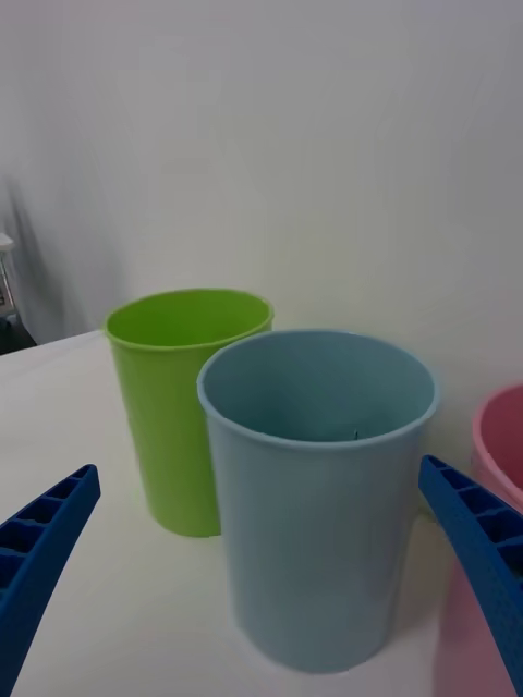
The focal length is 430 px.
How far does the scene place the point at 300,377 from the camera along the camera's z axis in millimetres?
381

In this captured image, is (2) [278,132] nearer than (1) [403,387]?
No

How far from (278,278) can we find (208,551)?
0.332m

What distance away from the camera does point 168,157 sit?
2.281 feet

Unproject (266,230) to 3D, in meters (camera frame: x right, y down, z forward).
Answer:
(0.012, -0.155, 0.547)

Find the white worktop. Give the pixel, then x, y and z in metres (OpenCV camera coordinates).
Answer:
[109,610], at (-0.132, 0.231, 0.378)

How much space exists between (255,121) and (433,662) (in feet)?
1.837

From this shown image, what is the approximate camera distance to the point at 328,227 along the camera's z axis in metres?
0.460

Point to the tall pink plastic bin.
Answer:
(466, 632)

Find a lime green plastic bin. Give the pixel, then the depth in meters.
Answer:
[185,403], 0.370 meters

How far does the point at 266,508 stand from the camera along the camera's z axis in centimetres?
26.4

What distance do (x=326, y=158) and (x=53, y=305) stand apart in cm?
175.0

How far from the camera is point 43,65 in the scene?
3.477ft

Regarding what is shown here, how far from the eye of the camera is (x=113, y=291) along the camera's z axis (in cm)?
113.3

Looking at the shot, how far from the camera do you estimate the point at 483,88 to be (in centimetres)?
30.2

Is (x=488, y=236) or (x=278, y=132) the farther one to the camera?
(x=278, y=132)

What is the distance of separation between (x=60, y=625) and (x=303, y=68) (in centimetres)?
56.8

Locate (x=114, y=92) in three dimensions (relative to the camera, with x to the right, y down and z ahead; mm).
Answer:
(-261, -478, 778)

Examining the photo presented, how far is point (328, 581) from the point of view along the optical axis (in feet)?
0.920

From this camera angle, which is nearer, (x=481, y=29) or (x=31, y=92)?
(x=481, y=29)
